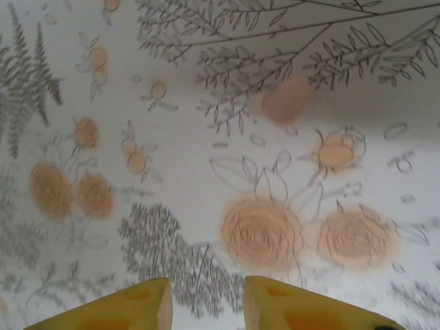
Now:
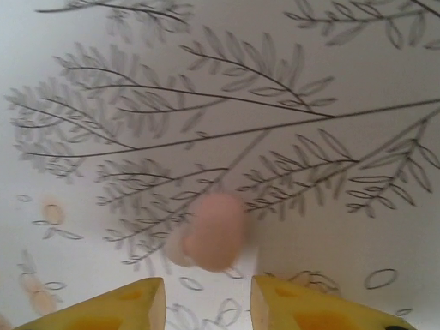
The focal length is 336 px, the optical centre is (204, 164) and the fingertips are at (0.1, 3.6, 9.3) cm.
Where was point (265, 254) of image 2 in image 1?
[317, 115]
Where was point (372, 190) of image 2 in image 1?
[397, 66]
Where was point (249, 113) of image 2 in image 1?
[319, 12]
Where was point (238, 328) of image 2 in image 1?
[287, 174]
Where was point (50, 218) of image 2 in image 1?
[154, 94]
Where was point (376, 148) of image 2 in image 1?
[404, 36]
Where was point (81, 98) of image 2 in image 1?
[195, 1]
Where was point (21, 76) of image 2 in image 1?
out of view
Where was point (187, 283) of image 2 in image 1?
[255, 140]
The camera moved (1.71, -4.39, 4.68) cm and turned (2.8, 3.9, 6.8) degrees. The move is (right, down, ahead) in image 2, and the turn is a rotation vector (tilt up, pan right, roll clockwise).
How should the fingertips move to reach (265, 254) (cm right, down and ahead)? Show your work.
Match in image 1: (317, 115)
Lens distortion: small
With the camera's turn undone = (317, 115) rotated by (-2.8, -3.9, -6.8) degrees = (286, 121)
Parallax in y = 121 − 254 = -133 px
Pixels from centre = 121 − 164 = -43 px
Depth = (focal length × move down − pixels from centre × move ahead) / parallax = (336 × (-4.39) − (-43) × 4.68) / (-133) = (-1475.04 − (-201.24)) / (-133) = -1273.8 / (-133) = 9.6 cm
Right of the camera = (x − centre x) × depth / focal length = (265 − 204) × 9.6 / 336 = 1.7 cm
Down from the camera = (y − centre y) × depth / focal length = (254 − 164) × 9.6 / 336 = 2.6 cm
Offset = (right, down, depth) − fingertips = (1.7, 2.6, 9.6) − (0.1, 3.6, 9.3) = (1.6, -1.0, 0.3) cm
Between the fingers? maybe
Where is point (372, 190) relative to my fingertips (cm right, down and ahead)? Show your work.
Match in image 1: (397, 66)
Lens distortion: small
With the camera's turn undone = (397, 66) rotated by (-2.8, -3.9, -6.8) degrees = (354, 67)
Parallax in y = 67 − 190 = -123 px
Pixels from centre = 67 − 164 = -97 px
Depth = (focal length × move down − pixels from centre × move ahead) / parallax = (336 × (-4.39) − (-97) × 4.68) / (-123) = (-1475.04 − (-453.96)) / (-123) = -1021.08 / (-123) = 8.3 cm
Right of the camera = (x − centre x) × depth / focal length = (372 − 204) × 8.3 / 336 = 4.2 cm
Down from the camera = (y − centre y) × depth / focal length = (190 − 164) × 8.3 / 336 = 0.6 cm
Offset = (right, down, depth) − fingertips = (4.2, 0.6, 8.3) − (0.1, 3.6, 9.3) = (4.1, -3.0, -1.0) cm
Between the fingers? no
